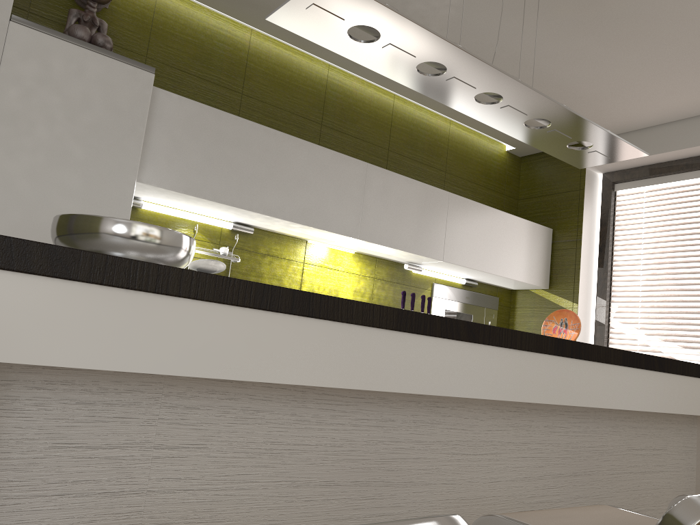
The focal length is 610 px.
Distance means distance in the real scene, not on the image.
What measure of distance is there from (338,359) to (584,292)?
10.6 ft

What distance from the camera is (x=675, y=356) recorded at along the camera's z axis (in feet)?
12.2

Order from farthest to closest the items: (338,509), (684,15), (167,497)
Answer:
(684,15)
(338,509)
(167,497)

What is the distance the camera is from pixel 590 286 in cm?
417

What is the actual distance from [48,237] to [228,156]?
0.90 meters

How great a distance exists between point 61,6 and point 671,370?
9.72 feet

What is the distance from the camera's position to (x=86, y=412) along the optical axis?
1202mm

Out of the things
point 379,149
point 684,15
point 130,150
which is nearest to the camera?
point 130,150

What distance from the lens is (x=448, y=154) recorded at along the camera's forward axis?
165 inches

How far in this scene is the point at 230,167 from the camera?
2825 millimetres

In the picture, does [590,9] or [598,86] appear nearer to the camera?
[590,9]

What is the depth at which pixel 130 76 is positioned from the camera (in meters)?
2.43

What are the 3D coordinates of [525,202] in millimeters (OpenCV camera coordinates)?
(1323, -457, 4576)

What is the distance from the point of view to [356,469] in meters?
1.59

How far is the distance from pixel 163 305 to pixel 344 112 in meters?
2.77

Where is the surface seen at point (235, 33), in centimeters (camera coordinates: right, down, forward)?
(-61, -123, 325)

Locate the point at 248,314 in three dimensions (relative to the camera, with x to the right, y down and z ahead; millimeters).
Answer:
(-201, 102, 1200)

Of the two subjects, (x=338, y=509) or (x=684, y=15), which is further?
(x=684, y=15)

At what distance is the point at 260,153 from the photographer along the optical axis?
9.60 feet

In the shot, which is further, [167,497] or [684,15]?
[684,15]

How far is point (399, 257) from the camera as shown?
3670mm

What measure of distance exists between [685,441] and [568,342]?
1296 millimetres

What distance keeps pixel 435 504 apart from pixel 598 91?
2691mm
